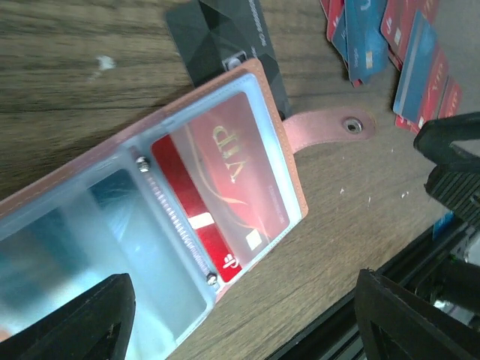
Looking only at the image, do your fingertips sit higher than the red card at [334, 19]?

no

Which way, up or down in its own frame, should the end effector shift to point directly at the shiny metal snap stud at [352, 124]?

up

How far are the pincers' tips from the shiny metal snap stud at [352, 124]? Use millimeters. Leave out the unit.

103

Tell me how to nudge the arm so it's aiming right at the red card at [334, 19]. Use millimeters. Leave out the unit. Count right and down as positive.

+56, -88

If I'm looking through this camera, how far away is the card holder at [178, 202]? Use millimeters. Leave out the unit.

127

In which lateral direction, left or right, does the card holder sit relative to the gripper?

left

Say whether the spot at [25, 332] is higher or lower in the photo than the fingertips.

lower

